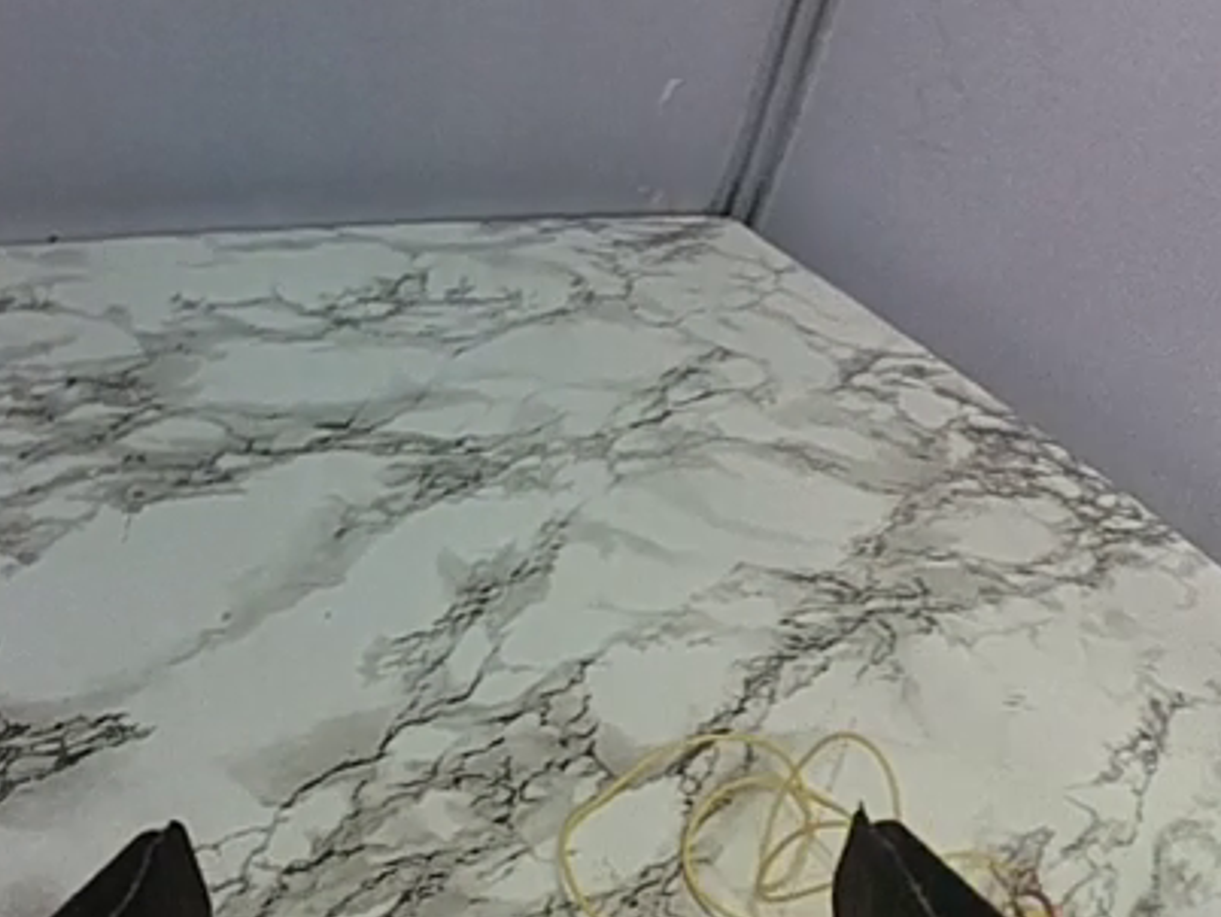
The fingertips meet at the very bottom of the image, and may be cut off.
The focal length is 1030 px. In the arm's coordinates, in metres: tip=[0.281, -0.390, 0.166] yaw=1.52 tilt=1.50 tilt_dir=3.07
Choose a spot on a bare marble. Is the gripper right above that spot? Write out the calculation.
Bare marble: pixel (326, 548)
Where the gripper would land: below the image
Error right in the image ~ -0.033 m
Error up in the image ~ 0.227 m
Image right, in the arm's axes = (cos(yaw), sin(yaw)) = (cos(1.52), sin(1.52)) = (0.051, 0.999)
Image up, in the arm's axes = (-sin(yaw), cos(yaw)) = (-0.999, 0.051)
Move = error right * image right + error up * image up = -0.033 * (0.051, 0.999) + 0.227 * (-0.999, 0.051) = (-0.228, -0.021) m
Target = tip + move = (0.281, -0.390) + (-0.228, -0.021) = (0.053, -0.411) m
Length of the move = sqrt((-0.228)**2 + (-0.021)**2) = 0.229 m
Lined up (within 0.02 m)? 0.229 >= 0.02, so no
